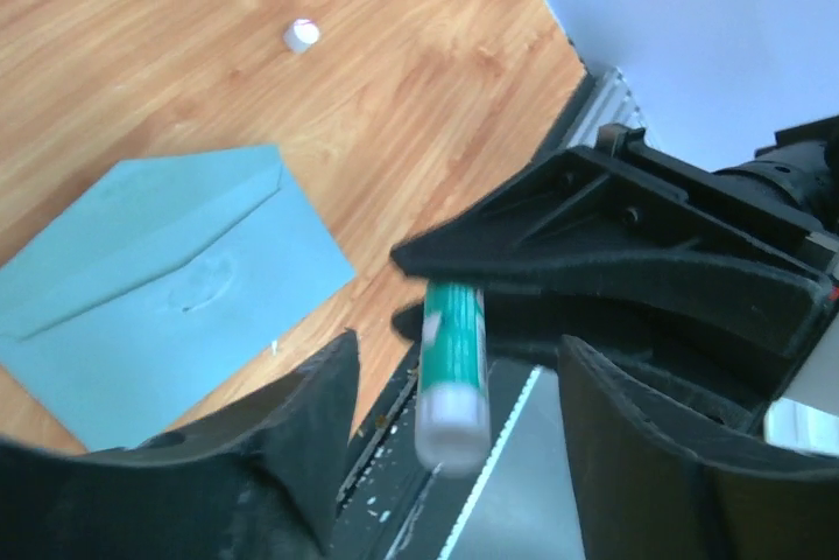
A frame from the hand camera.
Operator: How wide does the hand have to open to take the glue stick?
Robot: 1.8 cm
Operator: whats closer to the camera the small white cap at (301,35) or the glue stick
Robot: the glue stick
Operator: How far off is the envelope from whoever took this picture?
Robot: 35.2 cm
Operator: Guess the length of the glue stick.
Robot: 5.6 cm
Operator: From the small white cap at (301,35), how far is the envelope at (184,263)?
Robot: 20.3 cm
